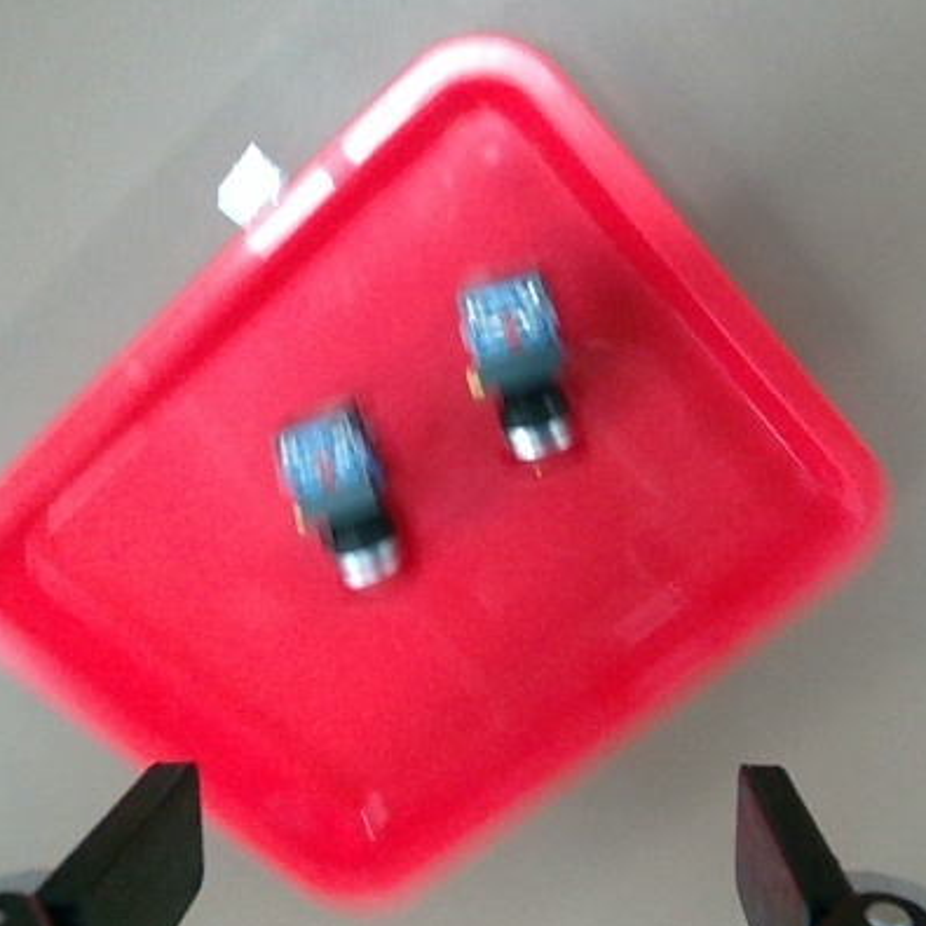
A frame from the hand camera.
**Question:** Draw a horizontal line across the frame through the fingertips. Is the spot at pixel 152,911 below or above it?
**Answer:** The spot at pixel 152,911 appears below the fingertips in the frame.

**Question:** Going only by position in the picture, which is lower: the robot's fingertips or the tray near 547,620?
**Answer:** In the picture, the robot's fingertips appear lower than the tray near 547,620.

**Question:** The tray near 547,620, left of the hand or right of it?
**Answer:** For the tray near 547,620, it's right.

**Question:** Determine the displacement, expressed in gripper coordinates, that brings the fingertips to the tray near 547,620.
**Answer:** Move the gripper 1.8 centimeters right, 4.2 centimeters down and 25.0 centimeters forward.

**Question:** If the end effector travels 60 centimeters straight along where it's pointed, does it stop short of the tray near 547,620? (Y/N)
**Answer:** N

